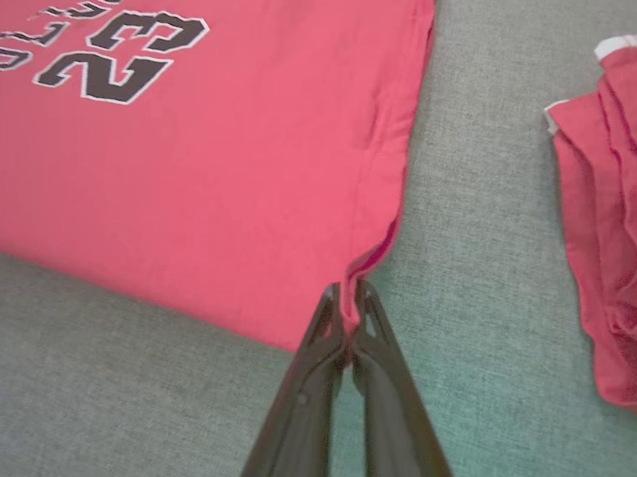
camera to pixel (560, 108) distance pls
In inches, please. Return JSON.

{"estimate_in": 6.0}

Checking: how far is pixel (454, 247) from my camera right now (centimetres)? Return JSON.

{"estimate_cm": 14.9}

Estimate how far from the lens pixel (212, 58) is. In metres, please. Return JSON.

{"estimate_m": 0.211}

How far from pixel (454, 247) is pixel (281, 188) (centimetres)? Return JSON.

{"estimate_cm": 8.1}

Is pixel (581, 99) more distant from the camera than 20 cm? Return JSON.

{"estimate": false}

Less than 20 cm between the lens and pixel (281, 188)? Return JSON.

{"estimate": true}

